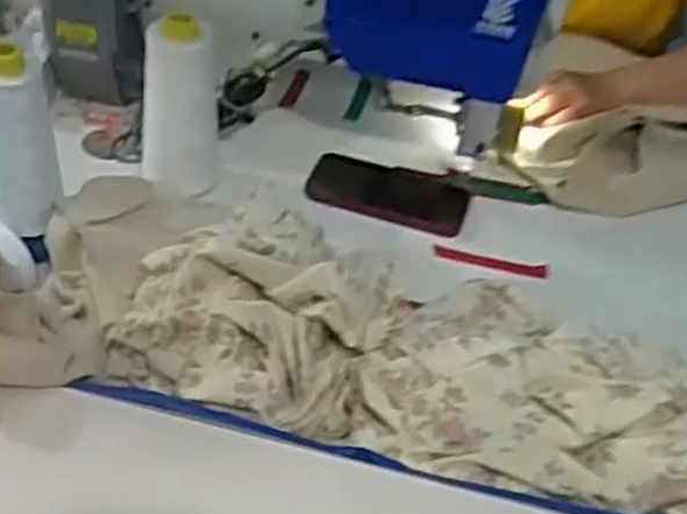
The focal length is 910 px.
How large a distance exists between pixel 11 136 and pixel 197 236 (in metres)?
0.220

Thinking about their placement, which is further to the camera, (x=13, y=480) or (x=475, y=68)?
(x=475, y=68)

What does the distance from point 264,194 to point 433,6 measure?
0.738 feet

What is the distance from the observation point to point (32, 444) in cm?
62.1

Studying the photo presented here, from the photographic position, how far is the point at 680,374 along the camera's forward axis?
0.770 metres

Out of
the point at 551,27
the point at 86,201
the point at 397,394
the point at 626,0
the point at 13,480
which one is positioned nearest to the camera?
the point at 13,480

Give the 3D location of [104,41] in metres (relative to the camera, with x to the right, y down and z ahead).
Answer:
(-0.255, -0.224, 0.993)

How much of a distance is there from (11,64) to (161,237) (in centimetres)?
18.6

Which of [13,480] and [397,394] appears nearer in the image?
[13,480]

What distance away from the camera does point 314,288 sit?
0.739 m

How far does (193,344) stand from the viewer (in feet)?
2.307

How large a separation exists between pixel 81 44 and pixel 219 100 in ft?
0.554

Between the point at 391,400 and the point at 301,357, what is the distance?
0.081 metres

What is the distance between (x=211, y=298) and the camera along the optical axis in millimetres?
709

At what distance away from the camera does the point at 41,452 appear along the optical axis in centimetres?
61.8

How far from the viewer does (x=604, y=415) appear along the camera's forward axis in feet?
2.291

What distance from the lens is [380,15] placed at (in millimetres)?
864

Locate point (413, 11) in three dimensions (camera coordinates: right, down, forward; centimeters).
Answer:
(6.0, -21.4, 85.7)

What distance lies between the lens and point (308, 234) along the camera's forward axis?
2.628 feet

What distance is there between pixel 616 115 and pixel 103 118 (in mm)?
594

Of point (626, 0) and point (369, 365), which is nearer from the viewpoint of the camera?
point (369, 365)

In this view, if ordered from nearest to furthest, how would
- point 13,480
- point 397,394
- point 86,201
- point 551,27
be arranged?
point 13,480, point 397,394, point 86,201, point 551,27

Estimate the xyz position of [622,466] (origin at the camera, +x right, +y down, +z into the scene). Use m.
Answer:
(0.206, 0.157, 0.675)
